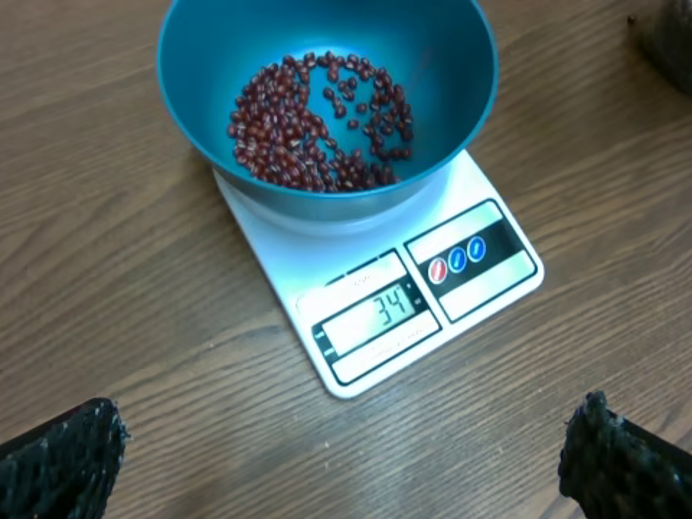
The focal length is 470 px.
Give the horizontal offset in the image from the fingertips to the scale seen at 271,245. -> My estimate is 4.7 centimeters left.
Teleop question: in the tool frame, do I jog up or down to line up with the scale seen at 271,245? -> Move down.
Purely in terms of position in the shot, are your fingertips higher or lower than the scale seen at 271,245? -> The fingertips are lower in the shot.
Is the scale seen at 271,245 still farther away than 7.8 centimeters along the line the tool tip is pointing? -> yes
